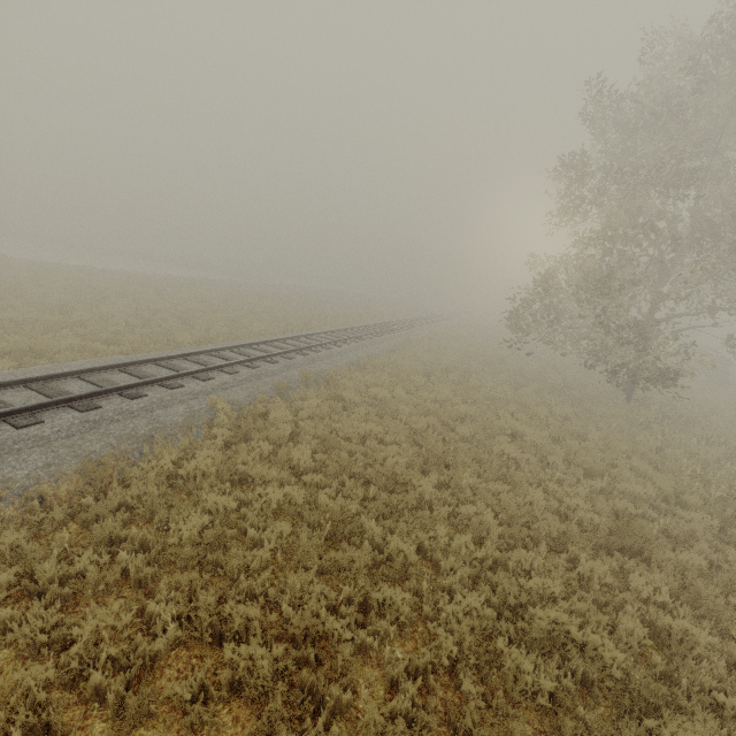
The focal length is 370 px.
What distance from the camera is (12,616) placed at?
4.07 m

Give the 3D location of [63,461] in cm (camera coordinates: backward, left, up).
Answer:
(-634, 524, -161)

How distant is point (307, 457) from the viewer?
8266 mm

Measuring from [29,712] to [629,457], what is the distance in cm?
1470

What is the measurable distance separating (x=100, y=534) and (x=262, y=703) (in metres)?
3.31

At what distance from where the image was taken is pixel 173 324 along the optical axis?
55.3ft

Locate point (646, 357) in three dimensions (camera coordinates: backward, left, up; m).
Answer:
(-14.98, -11.35, 0.44)

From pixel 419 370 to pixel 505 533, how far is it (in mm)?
11157

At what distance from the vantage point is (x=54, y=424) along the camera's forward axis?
709 cm

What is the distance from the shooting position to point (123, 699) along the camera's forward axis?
3600 millimetres

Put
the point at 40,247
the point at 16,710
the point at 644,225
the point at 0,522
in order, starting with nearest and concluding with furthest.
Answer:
the point at 16,710 < the point at 0,522 < the point at 644,225 < the point at 40,247

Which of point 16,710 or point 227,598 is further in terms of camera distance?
point 227,598

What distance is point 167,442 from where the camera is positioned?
7773mm

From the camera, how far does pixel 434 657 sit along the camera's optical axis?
4.40 m

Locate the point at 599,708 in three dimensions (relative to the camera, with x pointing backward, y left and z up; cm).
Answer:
(-442, -278, -410)

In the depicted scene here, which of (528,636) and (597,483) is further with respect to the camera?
(597,483)

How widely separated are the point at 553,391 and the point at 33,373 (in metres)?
20.3

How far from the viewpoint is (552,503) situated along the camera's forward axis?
823 centimetres

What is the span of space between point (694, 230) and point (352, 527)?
17645 millimetres

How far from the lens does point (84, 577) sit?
4.90 metres

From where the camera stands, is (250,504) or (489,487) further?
(489,487)

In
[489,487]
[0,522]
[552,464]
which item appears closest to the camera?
[0,522]
